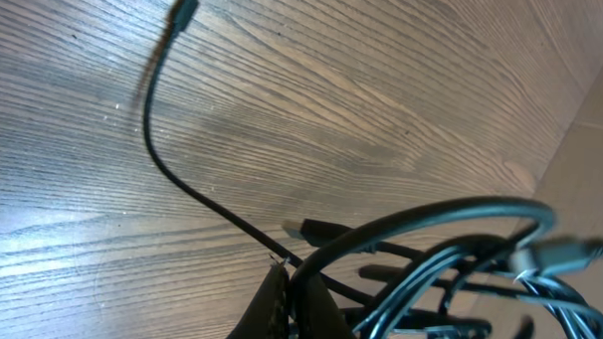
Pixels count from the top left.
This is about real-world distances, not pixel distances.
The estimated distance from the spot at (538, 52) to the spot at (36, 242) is 0.690m.
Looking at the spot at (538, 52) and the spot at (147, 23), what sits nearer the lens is the spot at (147, 23).
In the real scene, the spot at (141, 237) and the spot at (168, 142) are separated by 0.080m, point to point.
